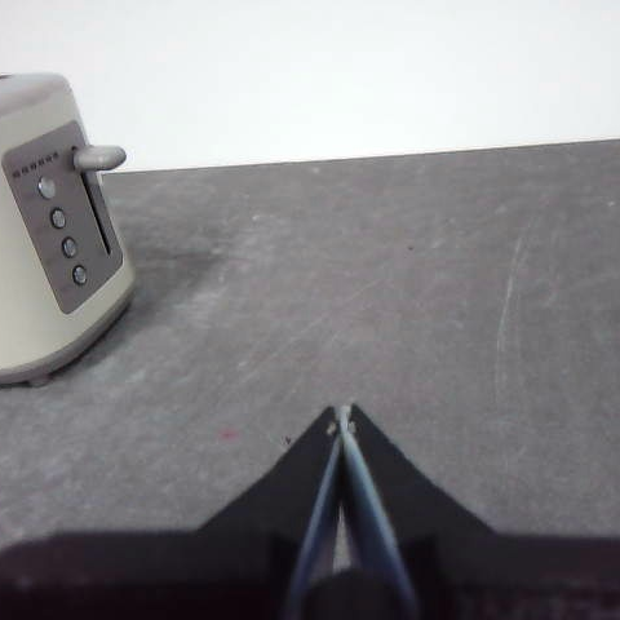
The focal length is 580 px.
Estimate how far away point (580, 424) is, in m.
0.311
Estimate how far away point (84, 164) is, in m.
0.385
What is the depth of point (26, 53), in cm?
76.3
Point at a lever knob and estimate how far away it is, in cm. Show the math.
Pixel: (100, 158)
Endpoints: (74, 158), (125, 158)
Span in the image = 125 - 74 = 51 px
True span ~ 3.2 cm
Distance from the camera = focal length * true span / span in the image = 580 * 3.2 / 51 = 36.4 cm
